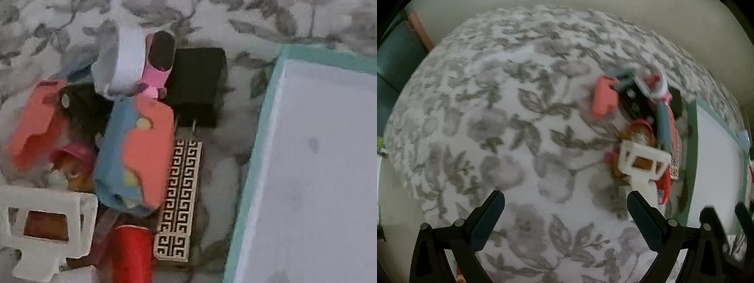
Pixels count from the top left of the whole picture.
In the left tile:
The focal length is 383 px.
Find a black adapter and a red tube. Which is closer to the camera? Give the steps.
Black adapter: pixel (198, 85), depth ≈ 24.5 cm
Red tube: pixel (133, 273), depth ≈ 18.5 cm
Comparison: 18.5 < 24.5
Closer to the camera: red tube
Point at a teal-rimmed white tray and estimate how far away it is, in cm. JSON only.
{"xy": [255, 175], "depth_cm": 21.0}
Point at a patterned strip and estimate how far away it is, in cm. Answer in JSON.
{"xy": [178, 202], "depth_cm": 21.4}
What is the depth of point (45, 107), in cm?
24.6
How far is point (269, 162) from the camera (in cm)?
24.2
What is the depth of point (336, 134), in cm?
25.4
